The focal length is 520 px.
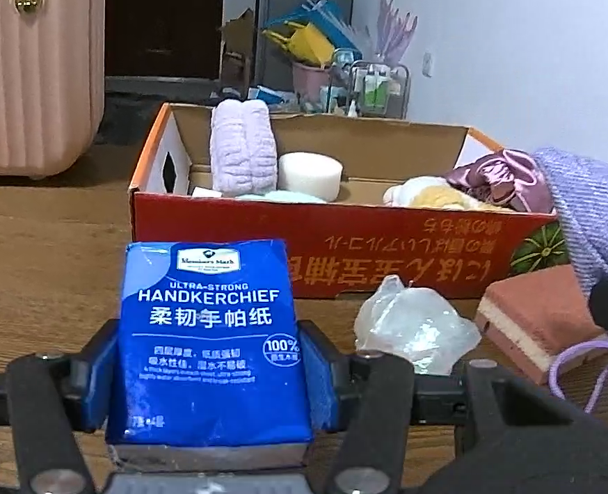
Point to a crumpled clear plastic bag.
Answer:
(414,321)

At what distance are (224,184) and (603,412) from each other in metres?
0.34

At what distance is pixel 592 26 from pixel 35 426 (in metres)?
1.20

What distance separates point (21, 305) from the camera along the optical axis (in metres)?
0.29

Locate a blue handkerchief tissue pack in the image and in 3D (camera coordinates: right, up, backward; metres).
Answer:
(210, 339), at (-0.024, -0.025, -0.136)

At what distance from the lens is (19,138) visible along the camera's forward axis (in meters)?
0.41

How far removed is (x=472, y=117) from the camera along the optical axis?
151.4 centimetres

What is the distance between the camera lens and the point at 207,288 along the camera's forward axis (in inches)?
5.83

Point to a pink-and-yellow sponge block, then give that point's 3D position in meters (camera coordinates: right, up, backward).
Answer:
(539, 318), at (0.144, -0.045, -0.292)

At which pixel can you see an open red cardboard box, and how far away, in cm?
(327,259), 32.5 cm

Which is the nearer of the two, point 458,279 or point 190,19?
point 458,279

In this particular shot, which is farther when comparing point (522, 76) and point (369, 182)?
point (522, 76)

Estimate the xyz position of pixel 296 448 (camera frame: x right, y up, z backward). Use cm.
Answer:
(-0.1, -5.0, -12.3)

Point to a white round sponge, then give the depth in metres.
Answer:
[309, 175], 0.468 metres

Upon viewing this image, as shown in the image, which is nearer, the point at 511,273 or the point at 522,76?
the point at 511,273

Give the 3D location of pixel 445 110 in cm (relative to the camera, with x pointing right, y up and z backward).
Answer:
(49.3, 44.9, -169.1)

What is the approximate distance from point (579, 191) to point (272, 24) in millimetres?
2739

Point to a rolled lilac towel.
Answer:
(241, 147)

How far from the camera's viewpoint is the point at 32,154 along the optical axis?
420 mm

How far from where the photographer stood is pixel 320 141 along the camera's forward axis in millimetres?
520

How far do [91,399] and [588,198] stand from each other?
0.616ft

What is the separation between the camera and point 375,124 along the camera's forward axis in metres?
0.52

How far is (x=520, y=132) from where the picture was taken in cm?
125.1
